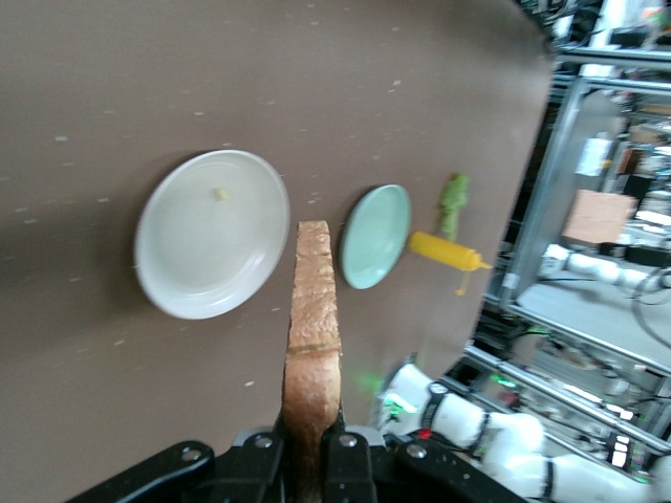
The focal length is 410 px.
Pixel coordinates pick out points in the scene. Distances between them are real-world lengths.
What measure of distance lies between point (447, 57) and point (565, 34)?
75.9 cm

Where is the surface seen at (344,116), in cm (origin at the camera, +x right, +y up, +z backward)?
(0.8, 20.4, -59.4)

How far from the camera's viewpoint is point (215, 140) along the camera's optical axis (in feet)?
1.45

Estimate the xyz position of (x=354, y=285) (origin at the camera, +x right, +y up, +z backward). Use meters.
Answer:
(0.029, -0.054, -0.746)

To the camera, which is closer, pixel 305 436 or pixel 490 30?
pixel 305 436

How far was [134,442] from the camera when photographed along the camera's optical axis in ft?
1.63

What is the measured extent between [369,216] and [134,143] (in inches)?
17.09

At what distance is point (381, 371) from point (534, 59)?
3.222ft

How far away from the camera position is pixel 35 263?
0.35 m

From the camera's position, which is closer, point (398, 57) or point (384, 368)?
point (398, 57)

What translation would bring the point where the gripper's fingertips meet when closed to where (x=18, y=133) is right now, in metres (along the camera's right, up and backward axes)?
(-0.234, 0.156, -0.142)

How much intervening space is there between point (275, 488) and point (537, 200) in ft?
7.35

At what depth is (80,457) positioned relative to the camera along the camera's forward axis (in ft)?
1.46

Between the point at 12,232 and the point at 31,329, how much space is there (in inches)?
3.67

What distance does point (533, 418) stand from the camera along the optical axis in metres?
1.06

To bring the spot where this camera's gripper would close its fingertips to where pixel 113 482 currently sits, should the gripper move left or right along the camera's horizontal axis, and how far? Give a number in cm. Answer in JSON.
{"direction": "left", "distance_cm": 4.5}

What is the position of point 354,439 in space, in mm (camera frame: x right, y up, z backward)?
(5, -54, -118)

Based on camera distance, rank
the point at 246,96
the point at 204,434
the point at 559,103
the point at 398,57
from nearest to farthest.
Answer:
the point at 246,96
the point at 204,434
the point at 398,57
the point at 559,103

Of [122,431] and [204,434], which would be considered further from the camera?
[204,434]

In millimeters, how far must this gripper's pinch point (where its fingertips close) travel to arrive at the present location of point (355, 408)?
900

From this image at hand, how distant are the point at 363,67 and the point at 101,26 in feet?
1.19

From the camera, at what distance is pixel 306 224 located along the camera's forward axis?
22.1 centimetres

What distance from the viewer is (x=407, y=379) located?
1.13m

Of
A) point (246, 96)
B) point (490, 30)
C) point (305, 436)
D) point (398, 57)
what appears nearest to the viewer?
point (305, 436)

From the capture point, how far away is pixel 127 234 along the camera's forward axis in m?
0.40

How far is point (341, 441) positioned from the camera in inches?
4.56

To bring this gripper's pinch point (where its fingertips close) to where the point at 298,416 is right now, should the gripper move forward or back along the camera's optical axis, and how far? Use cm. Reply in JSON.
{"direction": "back", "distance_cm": 4.0}
